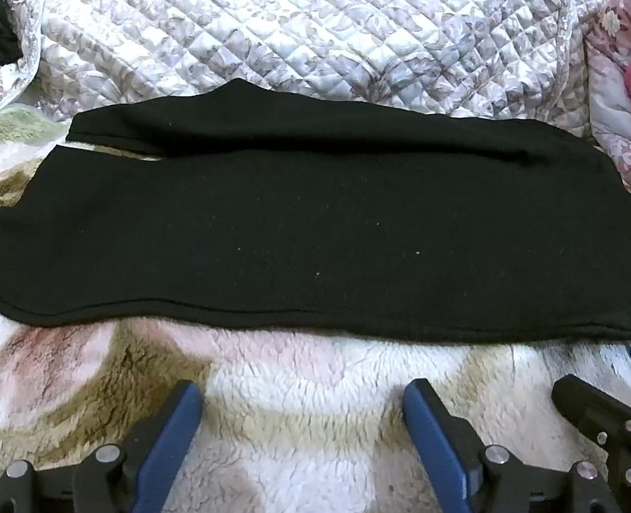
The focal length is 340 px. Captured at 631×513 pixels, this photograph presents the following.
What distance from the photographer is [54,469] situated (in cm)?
5.6

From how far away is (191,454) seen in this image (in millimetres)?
87

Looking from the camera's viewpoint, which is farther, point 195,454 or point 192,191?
point 192,191

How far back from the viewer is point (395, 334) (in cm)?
12.5

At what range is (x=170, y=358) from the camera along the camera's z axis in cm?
11.2

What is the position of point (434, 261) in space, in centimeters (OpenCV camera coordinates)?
(6.2, 0.2, 17.0)

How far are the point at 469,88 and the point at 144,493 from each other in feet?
1.61

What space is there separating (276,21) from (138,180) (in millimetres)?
273

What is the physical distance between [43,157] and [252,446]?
258mm

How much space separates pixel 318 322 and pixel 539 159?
0.24 metres

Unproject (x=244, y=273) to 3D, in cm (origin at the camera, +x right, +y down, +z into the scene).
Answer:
(-3.1, 0.7, 14.9)

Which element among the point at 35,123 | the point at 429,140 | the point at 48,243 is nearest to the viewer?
the point at 48,243

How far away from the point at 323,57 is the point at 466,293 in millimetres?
319

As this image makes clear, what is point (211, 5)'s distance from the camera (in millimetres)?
300

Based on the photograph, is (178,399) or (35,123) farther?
(35,123)

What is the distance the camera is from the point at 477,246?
0.18 metres

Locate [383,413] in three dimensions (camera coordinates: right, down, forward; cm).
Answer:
(2.3, 5.1, 10.4)

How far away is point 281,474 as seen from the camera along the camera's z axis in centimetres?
8.6

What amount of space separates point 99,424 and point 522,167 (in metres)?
0.30

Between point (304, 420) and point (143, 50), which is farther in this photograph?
point (143, 50)

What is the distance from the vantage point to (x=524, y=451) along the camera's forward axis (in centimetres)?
9.0

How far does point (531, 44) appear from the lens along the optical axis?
34.3cm

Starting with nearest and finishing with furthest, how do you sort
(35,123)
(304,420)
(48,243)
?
(304,420) → (48,243) → (35,123)
